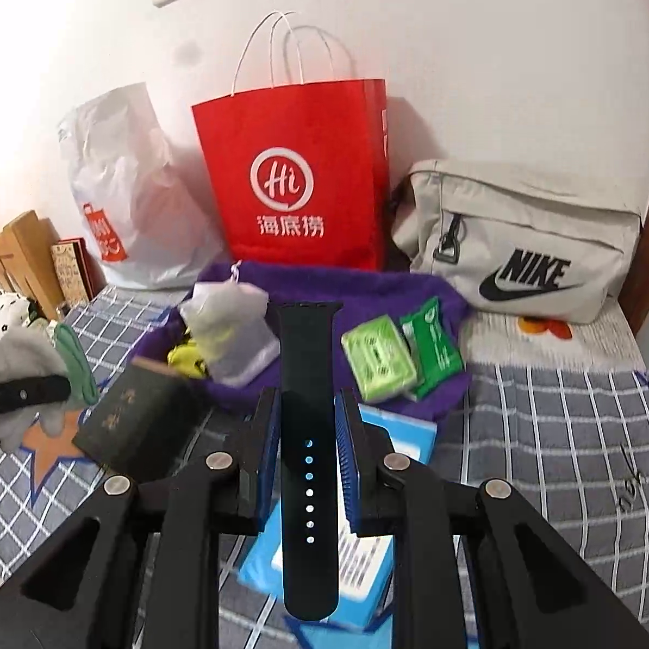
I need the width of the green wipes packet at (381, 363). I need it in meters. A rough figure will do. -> About 0.06 meters, judging by the image.
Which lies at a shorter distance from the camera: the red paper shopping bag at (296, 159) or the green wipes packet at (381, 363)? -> The green wipes packet is closest.
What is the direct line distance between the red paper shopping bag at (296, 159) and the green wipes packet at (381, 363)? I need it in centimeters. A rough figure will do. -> Just about 25 centimeters.
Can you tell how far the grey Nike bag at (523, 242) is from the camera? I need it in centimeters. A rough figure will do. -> 32 centimeters.
